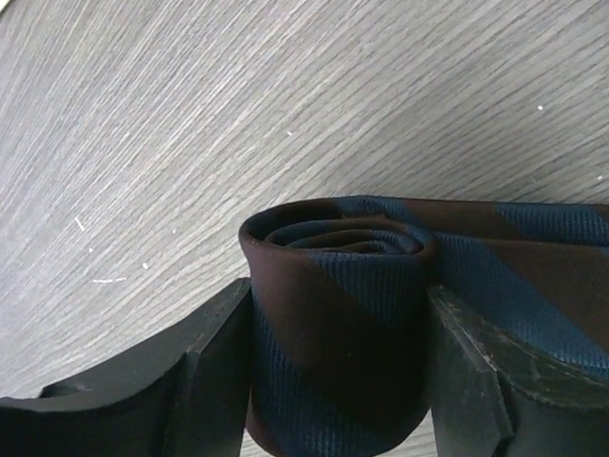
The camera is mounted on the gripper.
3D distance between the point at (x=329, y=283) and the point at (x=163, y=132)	174 millimeters
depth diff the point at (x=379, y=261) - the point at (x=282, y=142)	-97 millimeters
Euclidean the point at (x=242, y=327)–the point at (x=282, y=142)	104 millimeters
